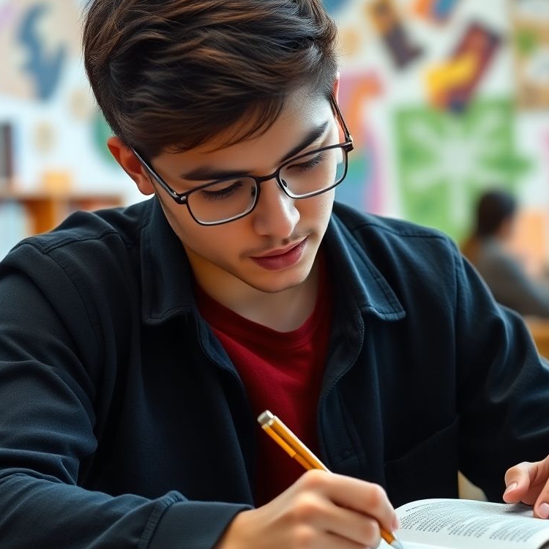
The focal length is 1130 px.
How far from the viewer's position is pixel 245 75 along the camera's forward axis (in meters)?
1.15

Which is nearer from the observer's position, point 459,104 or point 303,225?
point 303,225

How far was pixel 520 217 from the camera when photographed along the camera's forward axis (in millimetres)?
6656

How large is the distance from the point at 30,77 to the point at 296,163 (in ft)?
16.0

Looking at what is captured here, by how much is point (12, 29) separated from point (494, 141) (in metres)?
2.81

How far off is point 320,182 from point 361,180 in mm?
5418

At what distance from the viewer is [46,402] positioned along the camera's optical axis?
1.12m

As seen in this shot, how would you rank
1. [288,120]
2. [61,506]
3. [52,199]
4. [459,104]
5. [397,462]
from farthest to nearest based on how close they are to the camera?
[459,104]
[52,199]
[397,462]
[288,120]
[61,506]

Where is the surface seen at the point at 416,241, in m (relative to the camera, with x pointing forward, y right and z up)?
(1.51, 0.19, 0.04)

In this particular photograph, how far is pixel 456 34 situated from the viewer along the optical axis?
21.9 ft

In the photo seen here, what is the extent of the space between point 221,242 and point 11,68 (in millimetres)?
4806

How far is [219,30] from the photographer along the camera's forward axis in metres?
1.18

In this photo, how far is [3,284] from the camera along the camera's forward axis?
1.29 metres

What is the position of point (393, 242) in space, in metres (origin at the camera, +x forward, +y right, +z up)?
(1.50, 0.16, 0.04)

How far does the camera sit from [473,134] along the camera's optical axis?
21.8ft

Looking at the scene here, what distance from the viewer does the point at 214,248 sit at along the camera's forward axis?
4.06ft

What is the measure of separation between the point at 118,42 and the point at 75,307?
294 mm

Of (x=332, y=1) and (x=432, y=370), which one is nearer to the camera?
(x=432, y=370)

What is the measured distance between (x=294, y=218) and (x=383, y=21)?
574cm

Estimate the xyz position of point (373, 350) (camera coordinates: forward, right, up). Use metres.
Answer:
(1.39, 0.12, -0.09)

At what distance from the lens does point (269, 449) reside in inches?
53.9

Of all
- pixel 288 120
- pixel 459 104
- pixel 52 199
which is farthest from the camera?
pixel 459 104

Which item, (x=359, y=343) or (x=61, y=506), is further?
(x=359, y=343)
